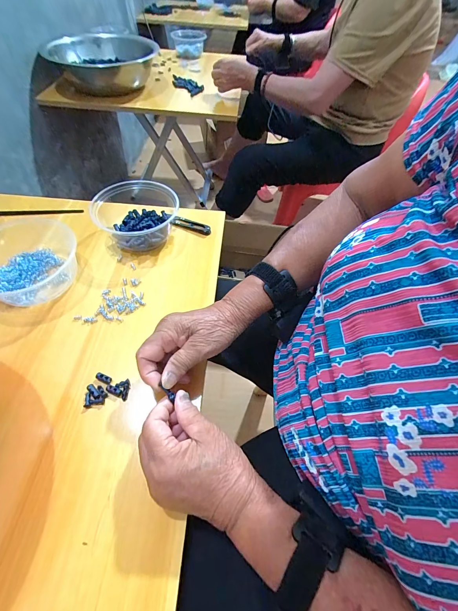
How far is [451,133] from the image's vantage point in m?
0.193

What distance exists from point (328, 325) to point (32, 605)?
0.337 meters

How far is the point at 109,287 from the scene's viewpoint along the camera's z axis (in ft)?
1.365

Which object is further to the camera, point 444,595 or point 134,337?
point 134,337

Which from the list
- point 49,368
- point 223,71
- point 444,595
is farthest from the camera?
point 223,71

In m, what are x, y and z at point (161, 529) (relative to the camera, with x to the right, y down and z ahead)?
(-0.064, 0.212, 0.261)

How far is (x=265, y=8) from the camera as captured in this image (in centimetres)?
155.2

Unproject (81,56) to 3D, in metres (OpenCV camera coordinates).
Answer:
(-0.436, -0.734, 0.817)

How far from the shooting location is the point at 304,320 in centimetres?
32.7

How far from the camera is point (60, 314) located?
38.1 centimetres

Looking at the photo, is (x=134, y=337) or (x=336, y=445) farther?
(x=134, y=337)

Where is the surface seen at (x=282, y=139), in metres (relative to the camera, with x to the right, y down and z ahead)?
(0.241, -0.751, 1.251)

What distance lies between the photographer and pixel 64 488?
27.2 centimetres

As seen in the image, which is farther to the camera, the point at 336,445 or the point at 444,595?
the point at 336,445

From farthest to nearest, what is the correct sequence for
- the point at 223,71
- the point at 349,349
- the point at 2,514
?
the point at 223,71 → the point at 2,514 → the point at 349,349

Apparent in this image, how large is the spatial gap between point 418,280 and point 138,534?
1.045ft

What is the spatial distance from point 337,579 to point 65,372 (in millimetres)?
334

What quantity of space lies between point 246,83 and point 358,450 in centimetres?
102.7

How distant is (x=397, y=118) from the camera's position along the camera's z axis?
2.831ft

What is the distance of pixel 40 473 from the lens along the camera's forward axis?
280mm

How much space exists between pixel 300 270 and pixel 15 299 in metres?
0.383

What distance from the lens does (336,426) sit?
0.226 metres

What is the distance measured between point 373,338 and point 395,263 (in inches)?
2.12
